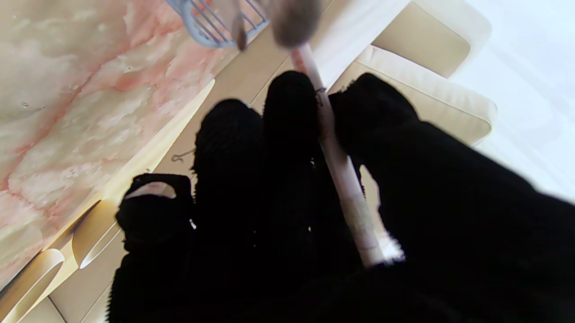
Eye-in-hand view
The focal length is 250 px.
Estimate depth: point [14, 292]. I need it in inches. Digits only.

16

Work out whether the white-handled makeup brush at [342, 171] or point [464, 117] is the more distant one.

point [464, 117]

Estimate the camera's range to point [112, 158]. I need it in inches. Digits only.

14

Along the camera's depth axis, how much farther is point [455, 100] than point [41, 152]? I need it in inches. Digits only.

6

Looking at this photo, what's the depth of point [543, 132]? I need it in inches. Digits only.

15

